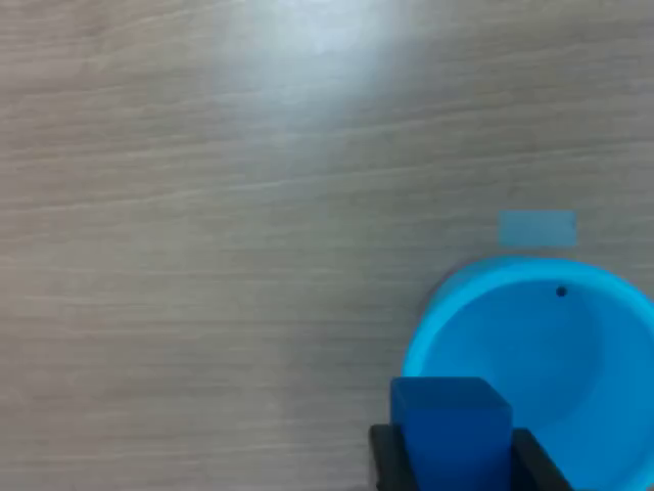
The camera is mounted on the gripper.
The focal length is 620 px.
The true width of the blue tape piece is 17 millimeters.
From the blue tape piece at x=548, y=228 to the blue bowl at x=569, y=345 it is 54 millimeters.
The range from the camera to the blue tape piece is 290 millimeters.
